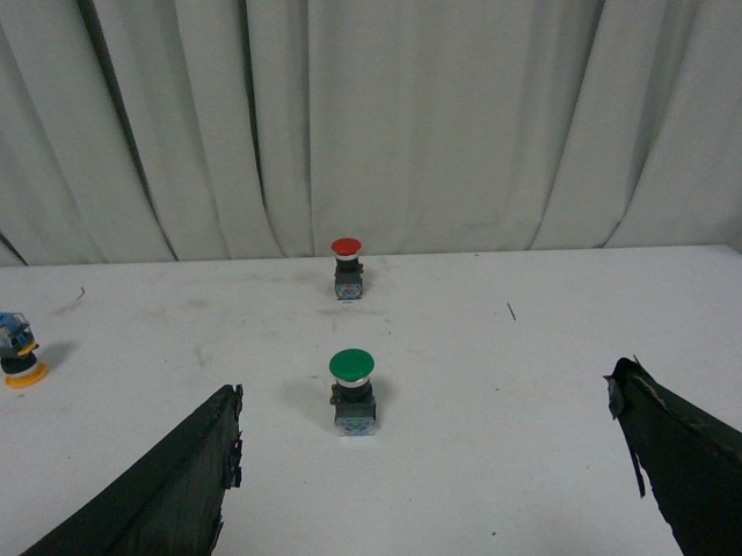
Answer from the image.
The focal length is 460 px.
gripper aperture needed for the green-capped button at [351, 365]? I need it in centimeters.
3.7

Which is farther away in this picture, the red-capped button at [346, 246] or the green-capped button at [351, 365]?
red-capped button

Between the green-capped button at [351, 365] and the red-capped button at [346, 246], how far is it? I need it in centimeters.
22.7

